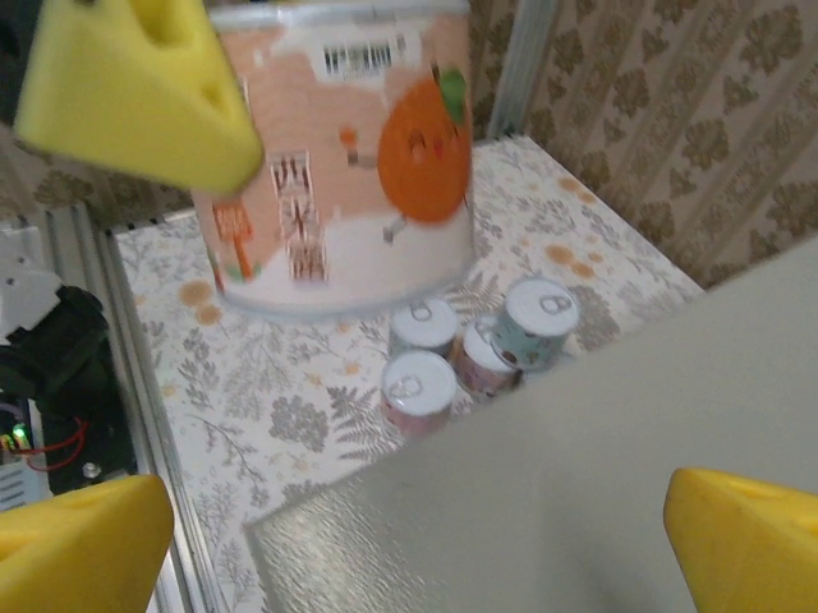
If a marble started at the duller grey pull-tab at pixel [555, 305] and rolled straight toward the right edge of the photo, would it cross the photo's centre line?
No

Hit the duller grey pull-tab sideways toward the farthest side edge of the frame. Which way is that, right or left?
Left

